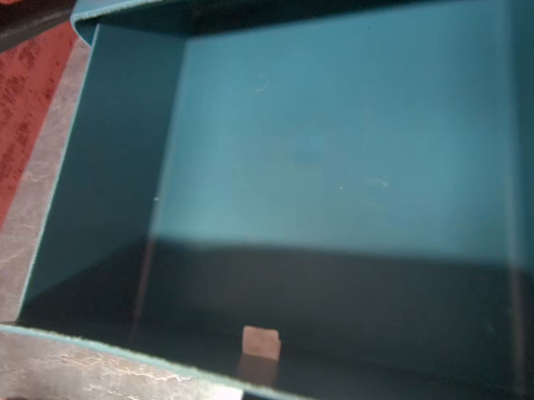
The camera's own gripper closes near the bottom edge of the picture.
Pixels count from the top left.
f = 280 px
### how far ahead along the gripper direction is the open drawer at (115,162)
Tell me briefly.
0.074 m along the approach axis.

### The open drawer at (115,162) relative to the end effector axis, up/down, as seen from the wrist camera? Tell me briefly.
Offset is 0.056 m up.

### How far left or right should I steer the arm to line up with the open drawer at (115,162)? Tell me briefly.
Maybe 0.076 m to the left.

